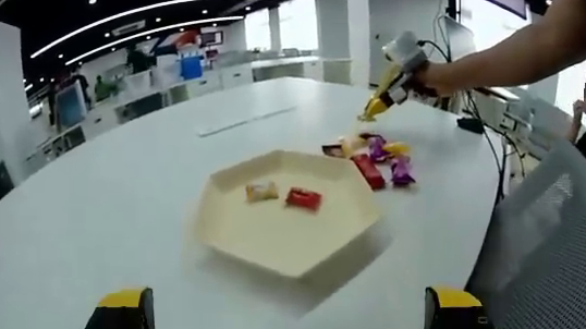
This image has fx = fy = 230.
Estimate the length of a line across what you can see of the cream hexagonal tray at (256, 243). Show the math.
Actual span ≈ 19.6 cm
Edges: (201, 196), (367, 228)
Span in pixels = √((367 - 201)² + (228 - 196)²) = 169 px
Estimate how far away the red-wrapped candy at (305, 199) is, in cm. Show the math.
Actual span ≈ 4.1 cm
Edges: (288, 195), (320, 203)
Span in pixels = √((320 - 288)² + (203 - 195)²) = 33 px
Distance from the camera = focal length · actual span / span in pixels = 230 · 4.1 / 33 = 28.6 cm
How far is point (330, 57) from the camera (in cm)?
393.8
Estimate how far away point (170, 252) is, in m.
0.23
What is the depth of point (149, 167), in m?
0.42
